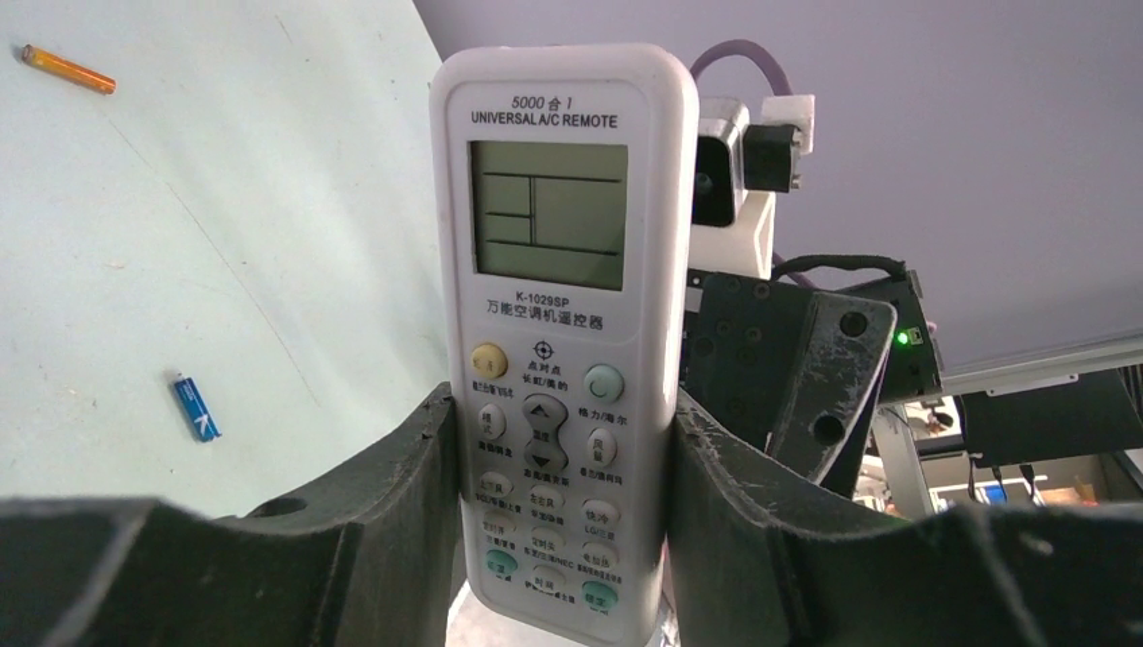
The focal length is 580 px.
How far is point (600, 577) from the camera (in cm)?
12.3
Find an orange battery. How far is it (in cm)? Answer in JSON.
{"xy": [41, 59], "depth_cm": 34.1}
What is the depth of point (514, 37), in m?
0.75
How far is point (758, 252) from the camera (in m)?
0.22
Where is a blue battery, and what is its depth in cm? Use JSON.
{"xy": [188, 394], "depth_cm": 36.3}
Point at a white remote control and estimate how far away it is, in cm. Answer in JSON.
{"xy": [565, 121], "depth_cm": 9.7}
